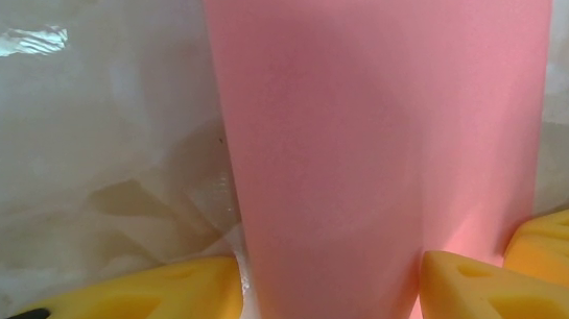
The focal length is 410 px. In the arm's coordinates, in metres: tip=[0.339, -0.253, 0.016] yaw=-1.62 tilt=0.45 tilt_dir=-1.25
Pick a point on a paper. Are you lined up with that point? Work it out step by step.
Paper: pixel (381, 74)
Going straight down, the gripper lands at: (325, 269)
Gap right in the picture ≈ 0.011 m
Gap up in the picture ≈ 0.045 m
Picture right, in the arm's axes = (cos(yaw), sin(yaw)) = (cos(-1.62), sin(-1.62)) = (-0.049, -0.999)
Picture up, in the arm's axes = (-sin(yaw), cos(yaw)) = (0.999, -0.049)
Move = gap right · picture right + gap up · picture up = 0.011 · (-0.049, -0.999) + 0.045 · (0.999, -0.049) = (0.044, -0.013) m
New position = tip + move = (0.339, -0.253) + (0.044, -0.013) = (0.383, -0.266) m
Length of the move = √(0.044² + (-0.013)²) = 0.046 m
Lined up (within 0.02 m)? 0.046 ≥ 0.02, so no
